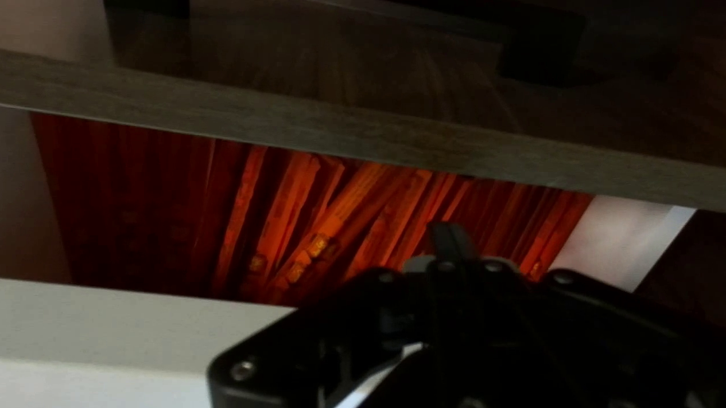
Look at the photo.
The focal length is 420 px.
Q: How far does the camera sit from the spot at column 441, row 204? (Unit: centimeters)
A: 25.7 centimeters
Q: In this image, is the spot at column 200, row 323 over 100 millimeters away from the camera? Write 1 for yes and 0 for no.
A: 1
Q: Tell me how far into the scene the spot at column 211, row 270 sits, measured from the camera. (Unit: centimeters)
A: 30.3 centimeters
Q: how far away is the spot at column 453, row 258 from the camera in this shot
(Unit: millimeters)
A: 135 millimeters
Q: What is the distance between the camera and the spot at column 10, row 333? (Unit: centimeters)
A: 15.9 centimeters
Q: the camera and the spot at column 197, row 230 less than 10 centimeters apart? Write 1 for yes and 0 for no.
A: 0
